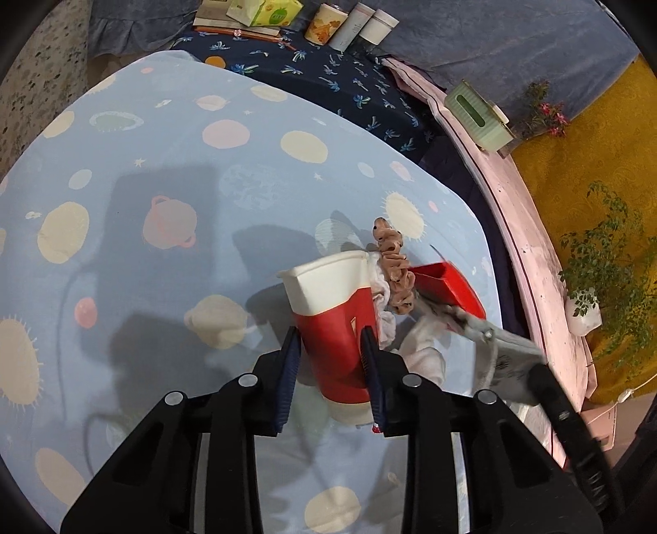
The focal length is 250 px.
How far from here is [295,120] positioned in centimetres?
25.8

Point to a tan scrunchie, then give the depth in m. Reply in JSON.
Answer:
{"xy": [392, 263], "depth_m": 0.167}

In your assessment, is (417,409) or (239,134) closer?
(417,409)

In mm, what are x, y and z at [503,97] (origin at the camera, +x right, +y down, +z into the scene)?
(778, -755, 733)

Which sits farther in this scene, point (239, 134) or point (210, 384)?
point (239, 134)

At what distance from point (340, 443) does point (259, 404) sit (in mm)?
117

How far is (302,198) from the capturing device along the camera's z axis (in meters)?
0.21

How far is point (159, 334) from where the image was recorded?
0.402 feet

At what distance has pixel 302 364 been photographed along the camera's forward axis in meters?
0.16

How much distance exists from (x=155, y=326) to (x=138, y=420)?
0.200 feet

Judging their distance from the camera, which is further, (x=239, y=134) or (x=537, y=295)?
(x=537, y=295)

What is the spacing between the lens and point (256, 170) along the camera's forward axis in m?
0.20

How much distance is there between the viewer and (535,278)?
0.39 meters

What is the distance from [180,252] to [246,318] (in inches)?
2.48

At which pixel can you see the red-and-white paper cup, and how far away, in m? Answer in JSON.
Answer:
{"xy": [332, 312], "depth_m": 0.100}

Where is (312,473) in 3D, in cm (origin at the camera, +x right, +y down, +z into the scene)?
(-1.1, 14.1, 13.0)

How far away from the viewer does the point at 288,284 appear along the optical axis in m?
0.10

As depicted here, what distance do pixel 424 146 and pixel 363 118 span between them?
0.822 ft

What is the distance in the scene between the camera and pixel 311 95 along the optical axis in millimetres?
409
